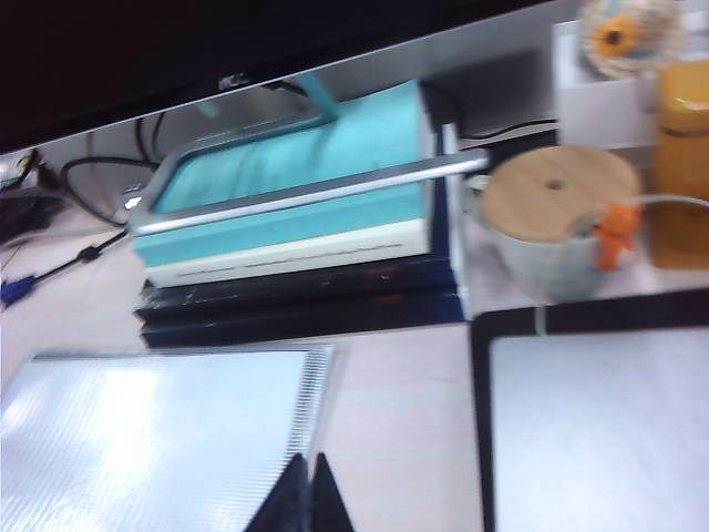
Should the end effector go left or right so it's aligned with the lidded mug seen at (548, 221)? right
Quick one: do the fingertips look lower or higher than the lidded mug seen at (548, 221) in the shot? lower
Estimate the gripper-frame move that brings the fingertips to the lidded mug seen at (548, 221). right by 12.8 centimetres; down by 6.8 centimetres; forward by 23.9 centimetres
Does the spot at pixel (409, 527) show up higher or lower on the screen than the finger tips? lower
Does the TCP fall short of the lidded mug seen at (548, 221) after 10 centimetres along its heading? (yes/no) yes
